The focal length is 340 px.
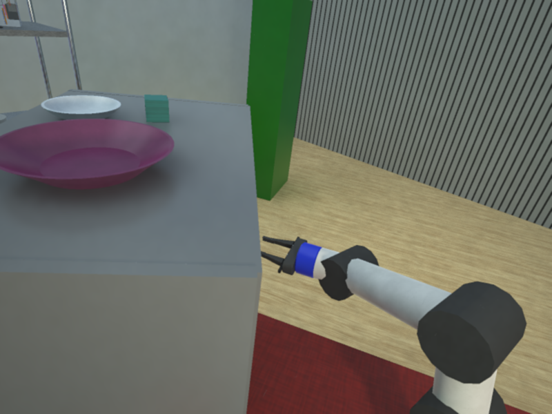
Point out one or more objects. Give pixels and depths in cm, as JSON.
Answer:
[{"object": "plate", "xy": [83, 152], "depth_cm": 34.7}, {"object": "block", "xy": [156, 108], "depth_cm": 45.6}, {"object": "bowl", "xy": [81, 107], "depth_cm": 47.0}]

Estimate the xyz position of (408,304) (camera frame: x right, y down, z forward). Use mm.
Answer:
(203, 149, 518)

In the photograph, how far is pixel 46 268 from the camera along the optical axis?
205 mm

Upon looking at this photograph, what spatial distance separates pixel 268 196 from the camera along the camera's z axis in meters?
2.848

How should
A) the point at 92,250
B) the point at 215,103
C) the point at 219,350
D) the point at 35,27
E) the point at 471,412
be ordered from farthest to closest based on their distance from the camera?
the point at 35,27
the point at 215,103
the point at 471,412
the point at 219,350
the point at 92,250

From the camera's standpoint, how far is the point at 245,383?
0.901ft

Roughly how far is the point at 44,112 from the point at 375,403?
30.77 inches

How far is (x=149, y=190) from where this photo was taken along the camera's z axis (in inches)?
11.89

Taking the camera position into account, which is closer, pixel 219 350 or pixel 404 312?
pixel 219 350

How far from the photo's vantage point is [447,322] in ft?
1.379

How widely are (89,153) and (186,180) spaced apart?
0.110 metres

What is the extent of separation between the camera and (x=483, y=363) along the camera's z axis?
1.299ft

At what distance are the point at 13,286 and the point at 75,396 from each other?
116 mm

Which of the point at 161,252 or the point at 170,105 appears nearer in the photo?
the point at 161,252

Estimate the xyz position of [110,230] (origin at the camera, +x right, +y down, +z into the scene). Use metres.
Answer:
(-0.120, 0.017, 0.245)

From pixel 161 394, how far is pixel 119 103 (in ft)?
1.212

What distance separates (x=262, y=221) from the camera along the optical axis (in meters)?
2.587

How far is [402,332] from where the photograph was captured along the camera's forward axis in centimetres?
179.6
